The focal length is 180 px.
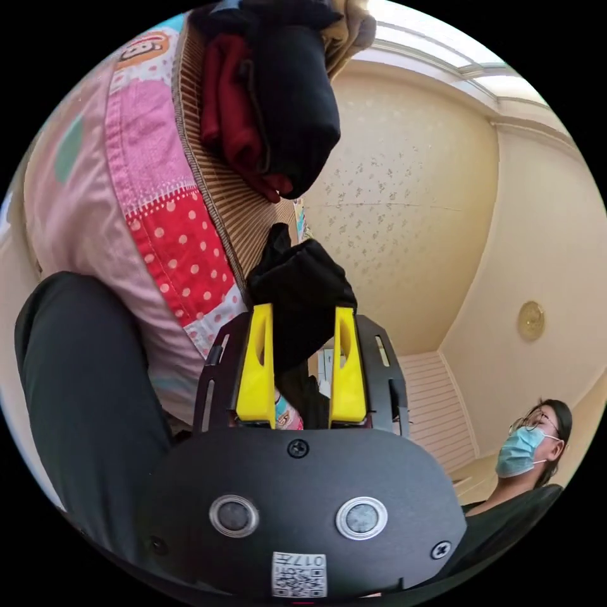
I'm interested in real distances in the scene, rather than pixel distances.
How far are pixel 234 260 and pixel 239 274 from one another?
2.5 centimetres

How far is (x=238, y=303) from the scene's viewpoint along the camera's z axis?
0.843ft

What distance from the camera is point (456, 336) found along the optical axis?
9.765ft

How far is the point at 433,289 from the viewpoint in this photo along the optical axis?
2549 mm

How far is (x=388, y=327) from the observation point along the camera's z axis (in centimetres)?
294.9

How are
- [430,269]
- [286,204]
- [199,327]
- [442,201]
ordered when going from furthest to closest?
[430,269] → [442,201] → [286,204] → [199,327]

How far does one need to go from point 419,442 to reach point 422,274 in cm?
289.5

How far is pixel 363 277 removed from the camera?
2.48 m

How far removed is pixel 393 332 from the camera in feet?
10.34

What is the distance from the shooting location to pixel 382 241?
2.12 meters

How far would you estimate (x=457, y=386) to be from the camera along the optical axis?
111.33 inches

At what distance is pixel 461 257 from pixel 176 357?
341.4cm

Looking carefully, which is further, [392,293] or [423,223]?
[392,293]

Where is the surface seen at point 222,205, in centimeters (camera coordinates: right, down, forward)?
(-12.3, -15.0, 21.5)

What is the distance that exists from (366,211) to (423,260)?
3.786ft

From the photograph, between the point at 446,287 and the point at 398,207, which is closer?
the point at 398,207

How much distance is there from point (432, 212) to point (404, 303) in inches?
60.27

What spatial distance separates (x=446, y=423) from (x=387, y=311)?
8.480 ft

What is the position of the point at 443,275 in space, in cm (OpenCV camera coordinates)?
(223.0, -54.5, 237.7)

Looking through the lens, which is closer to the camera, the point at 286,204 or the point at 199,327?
the point at 199,327

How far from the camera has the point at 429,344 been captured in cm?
344.2

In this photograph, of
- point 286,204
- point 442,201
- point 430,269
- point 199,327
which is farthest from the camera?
point 430,269

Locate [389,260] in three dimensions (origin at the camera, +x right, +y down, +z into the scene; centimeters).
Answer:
(115.1, -68.0, 229.4)
